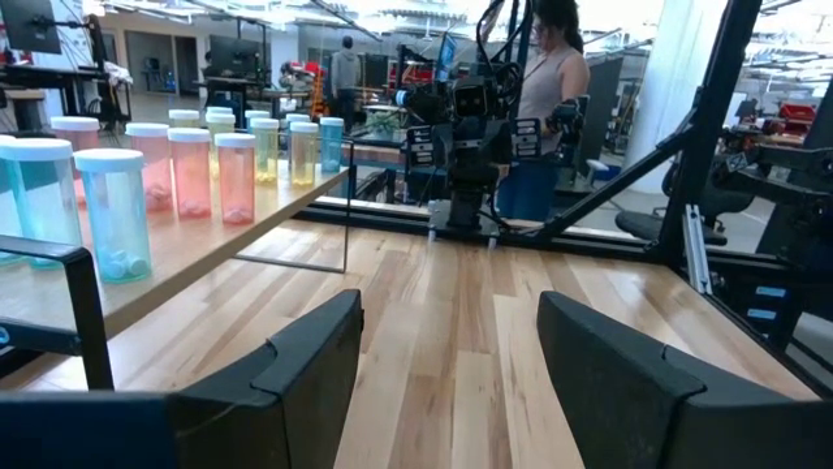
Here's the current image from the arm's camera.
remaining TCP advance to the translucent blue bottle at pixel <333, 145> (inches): 16.2
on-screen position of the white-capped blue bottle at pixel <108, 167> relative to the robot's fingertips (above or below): above
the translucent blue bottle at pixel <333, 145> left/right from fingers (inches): 4.5 to the left
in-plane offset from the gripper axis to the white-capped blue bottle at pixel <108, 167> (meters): 0.148 to the left; 0.022 up
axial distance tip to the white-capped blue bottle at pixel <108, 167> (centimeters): 8.7
